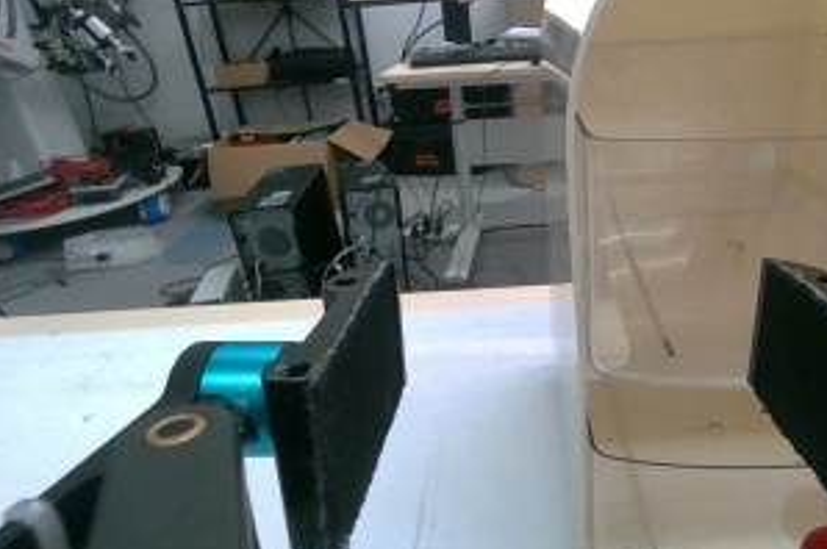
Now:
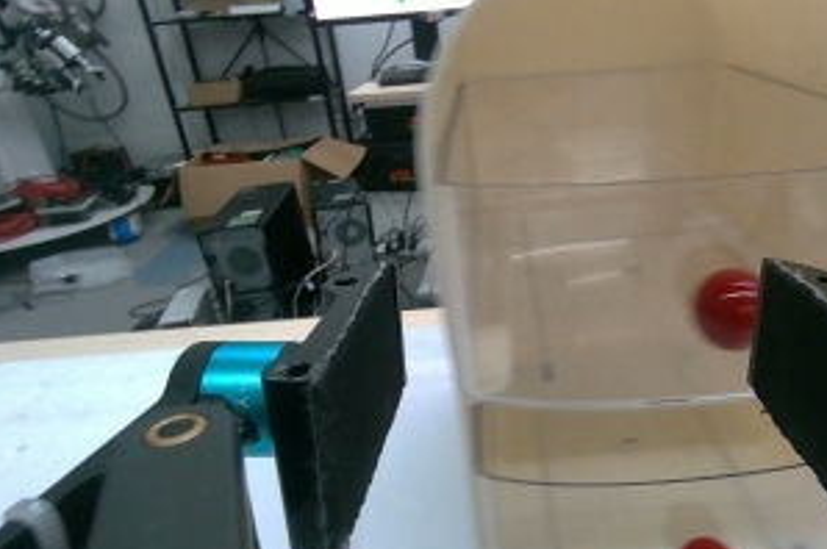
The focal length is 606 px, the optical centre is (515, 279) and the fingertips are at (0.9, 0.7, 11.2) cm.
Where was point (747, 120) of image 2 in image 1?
out of view
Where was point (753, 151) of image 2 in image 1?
out of view
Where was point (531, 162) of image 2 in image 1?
[642, 130]
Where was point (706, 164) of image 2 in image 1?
[800, 140]
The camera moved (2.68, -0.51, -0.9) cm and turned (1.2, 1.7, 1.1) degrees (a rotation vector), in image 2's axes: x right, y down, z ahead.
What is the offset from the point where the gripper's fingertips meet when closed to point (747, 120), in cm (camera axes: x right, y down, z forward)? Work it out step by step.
Same point in image 1: out of view, so can't triangulate
Estimated depth: about 25.2 cm
Right of the camera = (x - centre x) * depth / focal length = (747 - 515) * 25.2 / 606 = 9.6 cm
Down from the camera = (y - centre y) * depth / focal length = (120 - 279) * 25.2 / 606 = -6.6 cm
From the fingertips = (right, down, depth) - fingertips = (9.6, -6.6, 25.2) - (0.9, 0.7, 11.2) = (8.7, -7.3, 14.0) cm
Between the fingers? no
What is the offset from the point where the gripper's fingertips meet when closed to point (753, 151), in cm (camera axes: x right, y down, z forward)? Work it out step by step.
Same point in image 1: out of view, so can't triangulate
Estimated depth: about 25.1 cm
Right of the camera = (x - centre x) * depth / focal length = (753 - 515) * 25.1 / 606 = 9.9 cm
Down from the camera = (y - centre y) * depth / focal length = (151 - 279) * 25.1 / 606 = -5.3 cm
From the fingertips = (right, down, depth) - fingertips = (9.9, -5.3, 25.1) - (0.9, 0.7, 11.2) = (9.0, -6.0, 13.9) cm
Between the fingers? no
